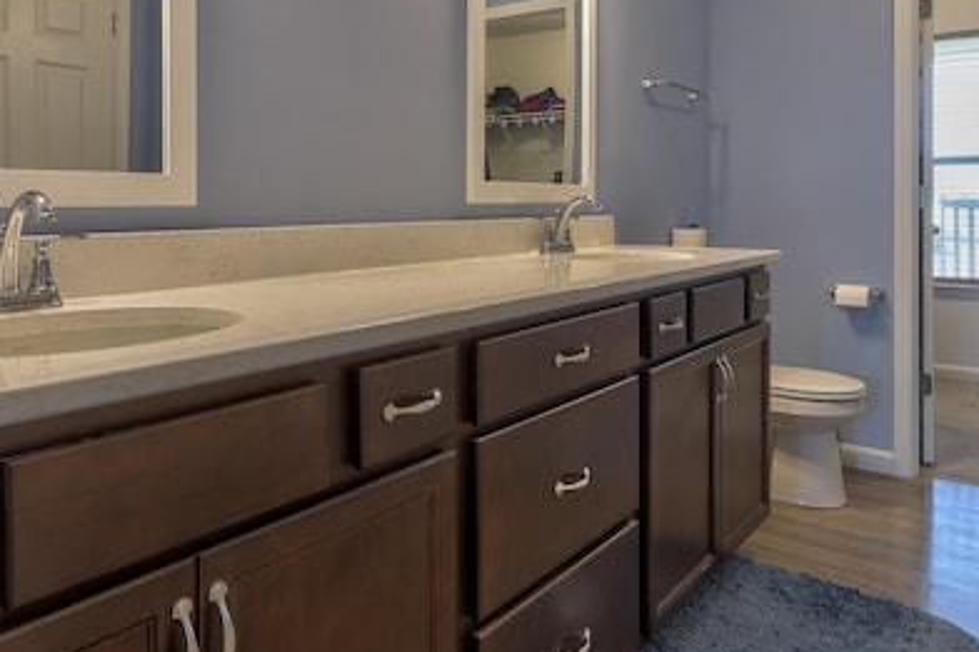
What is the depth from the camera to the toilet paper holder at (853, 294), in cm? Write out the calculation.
Edge pixels: (829, 296), (884, 296)
Physical size across the line of sight: about 20.6 cm
Size in pixels = 884 - 829 = 55 px
Focal length: about 780 px
Distance from the camera = focal length * physical size / size in pixels = 780 * 20.6 / 55 = 292.1 cm
